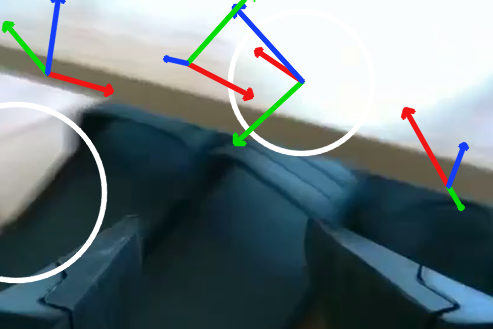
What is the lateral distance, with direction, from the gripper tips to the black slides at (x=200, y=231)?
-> 0.2 in left.
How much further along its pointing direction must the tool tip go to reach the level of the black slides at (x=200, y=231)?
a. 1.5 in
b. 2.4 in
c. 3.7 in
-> c.
